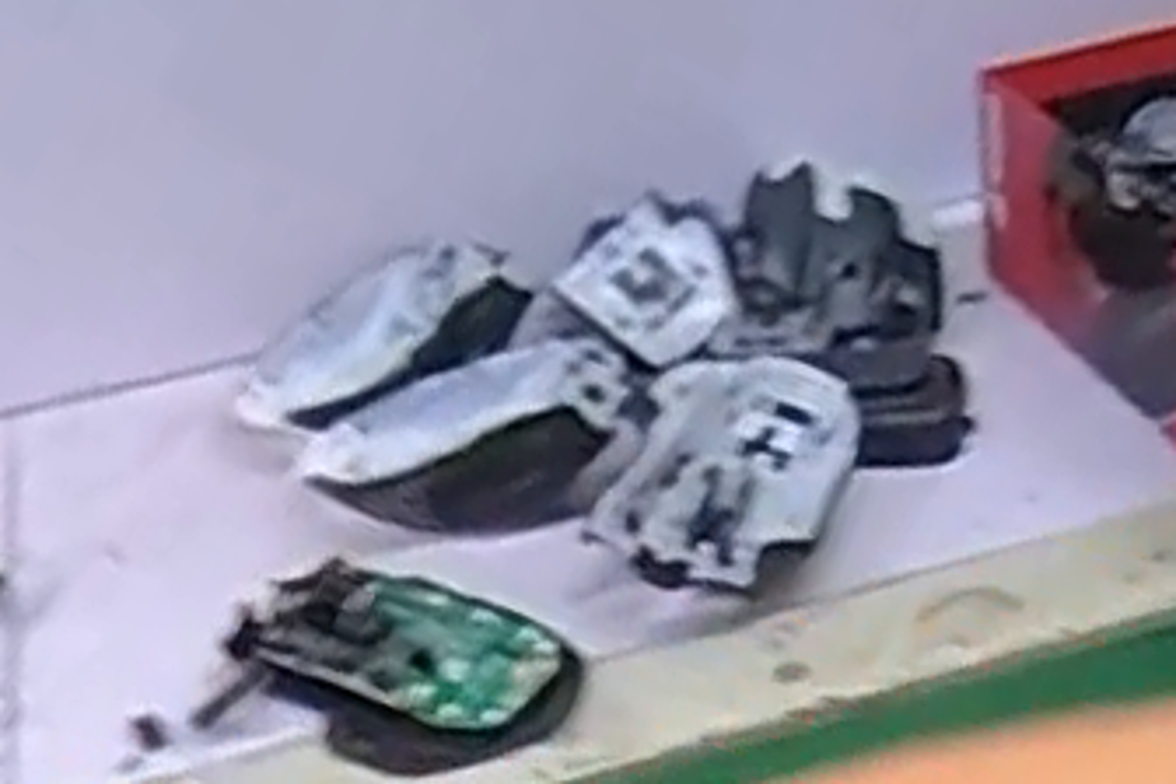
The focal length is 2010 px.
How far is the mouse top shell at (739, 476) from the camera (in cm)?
65.6
